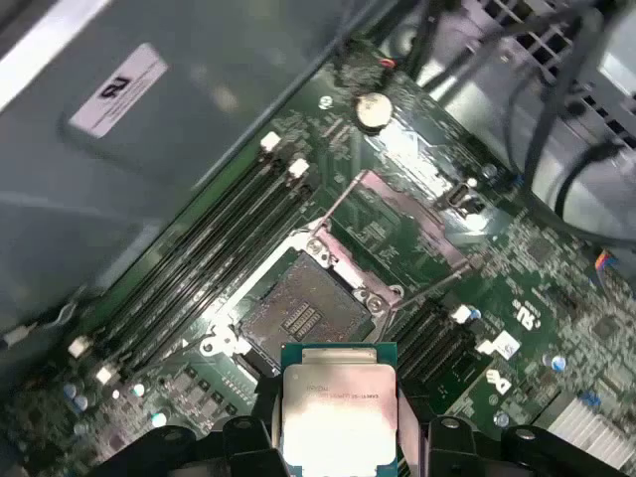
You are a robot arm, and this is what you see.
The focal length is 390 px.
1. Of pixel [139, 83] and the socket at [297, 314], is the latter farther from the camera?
yes
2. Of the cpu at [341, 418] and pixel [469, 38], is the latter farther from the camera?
yes
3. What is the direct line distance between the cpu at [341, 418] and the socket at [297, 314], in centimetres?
~8.2 cm
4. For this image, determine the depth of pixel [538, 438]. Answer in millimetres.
Approximately 99 mm.
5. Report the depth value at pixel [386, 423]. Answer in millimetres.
About 145 mm.
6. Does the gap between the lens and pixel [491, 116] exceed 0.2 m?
yes
